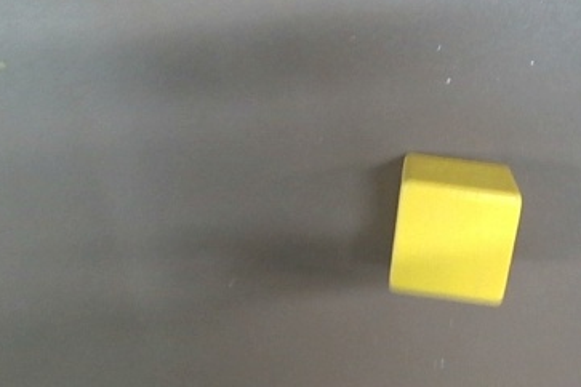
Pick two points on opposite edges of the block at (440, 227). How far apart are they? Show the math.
True span ~ 5.0 cm
Edge pixels: (396, 221), (515, 238)
Apparent span = sqrt((515 - 396)**2 + (238 - 221)**2) = 120 px
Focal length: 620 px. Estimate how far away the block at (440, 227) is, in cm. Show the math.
Distance = focal length * true span / apparent span = 620 * 5.0 / 120 = 25.8 cm
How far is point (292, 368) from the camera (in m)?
0.347
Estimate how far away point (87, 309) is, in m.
0.346
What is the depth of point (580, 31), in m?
0.279
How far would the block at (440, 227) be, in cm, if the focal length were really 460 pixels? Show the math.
Distance = focal length * true span / apparent span = 460 * 5.0 / 120 = 19.2 cm
